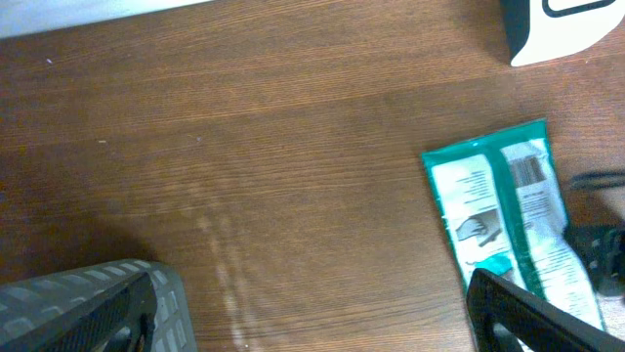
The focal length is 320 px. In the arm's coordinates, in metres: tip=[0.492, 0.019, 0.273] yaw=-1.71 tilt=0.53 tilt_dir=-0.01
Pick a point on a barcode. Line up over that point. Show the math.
Barcode: pixel (525, 170)
Going straight down, the gripper lands at: (331, 220)
Gap right in the image ~ 0.215 m
Gap up in the image ~ 0.058 m
Image right, in the arm's axes = (cos(yaw), sin(yaw)) = (cos(-1.71), sin(-1.71)) = (-0.139, -0.990)
Image up, in the arm's axes = (-sin(yaw), cos(yaw)) = (0.990, -0.139)
Move = gap right * image right + gap up * image up = 0.215 * (-0.139, -0.990) + 0.058 * (0.990, -0.139) = (0.028, -0.221) m
Goal = tip + move = (0.492, 0.019) + (0.028, -0.221) = (0.520, -0.202) m
Length of the move = sqrt(0.028**2 + (-0.221)**2) = 0.223 m
Lined up already (within 0.02 m)? 0.223 >= 0.02, so no
